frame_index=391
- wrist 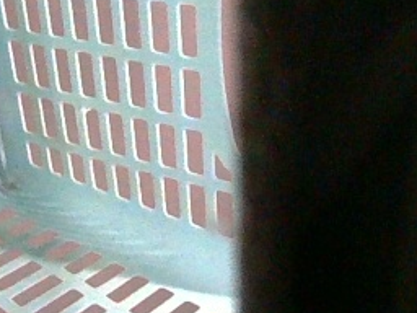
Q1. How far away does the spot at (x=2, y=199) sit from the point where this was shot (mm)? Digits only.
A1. 349

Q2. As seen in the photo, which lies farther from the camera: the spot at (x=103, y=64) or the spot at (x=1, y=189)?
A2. spot at (x=1, y=189)

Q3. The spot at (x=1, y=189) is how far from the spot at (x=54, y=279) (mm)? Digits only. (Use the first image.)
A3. 80

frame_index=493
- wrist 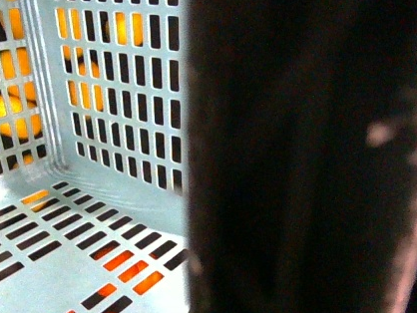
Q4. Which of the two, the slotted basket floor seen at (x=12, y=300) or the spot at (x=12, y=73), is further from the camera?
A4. spot at (x=12, y=73)

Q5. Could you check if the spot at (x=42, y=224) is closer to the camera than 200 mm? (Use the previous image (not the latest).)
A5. No.

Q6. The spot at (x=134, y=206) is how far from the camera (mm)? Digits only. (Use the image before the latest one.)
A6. 325

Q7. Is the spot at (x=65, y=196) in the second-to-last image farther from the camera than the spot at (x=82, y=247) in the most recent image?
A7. Yes.

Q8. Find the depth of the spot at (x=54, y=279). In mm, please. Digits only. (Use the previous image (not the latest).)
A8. 296

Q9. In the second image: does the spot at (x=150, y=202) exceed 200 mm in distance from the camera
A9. Yes.

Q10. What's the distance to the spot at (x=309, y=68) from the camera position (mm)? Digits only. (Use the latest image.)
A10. 83

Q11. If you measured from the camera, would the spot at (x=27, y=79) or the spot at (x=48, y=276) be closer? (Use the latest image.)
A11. spot at (x=48, y=276)

